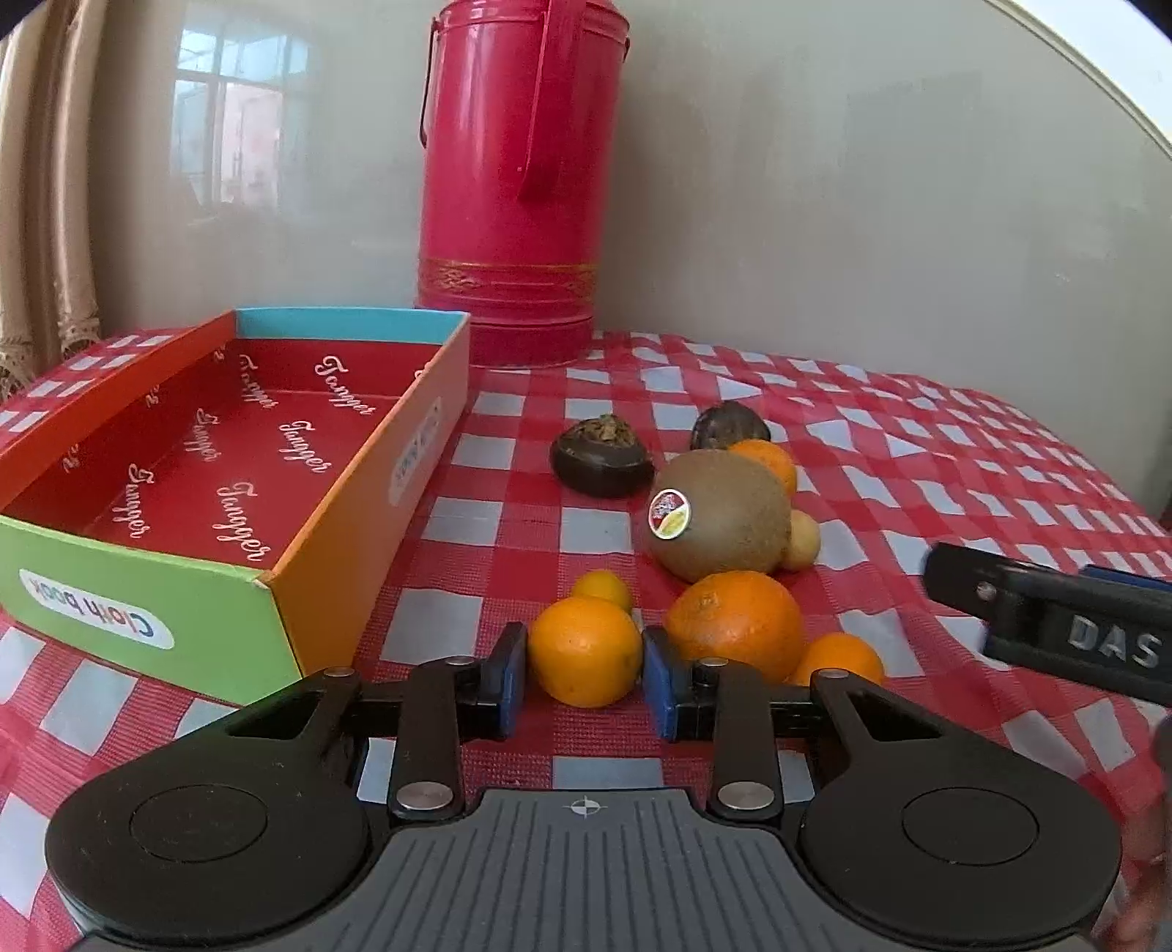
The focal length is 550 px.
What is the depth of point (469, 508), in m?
0.232
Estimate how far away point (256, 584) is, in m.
0.099
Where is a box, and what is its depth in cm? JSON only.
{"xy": [209, 493], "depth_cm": 21.1}
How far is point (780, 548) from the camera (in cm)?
19.1
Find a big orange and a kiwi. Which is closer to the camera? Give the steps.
Big orange: at (738, 616), depth ≈ 14.0 cm
Kiwi: at (738, 507), depth ≈ 18.7 cm
Depths: 14.0 < 18.7
Closer to the camera: big orange
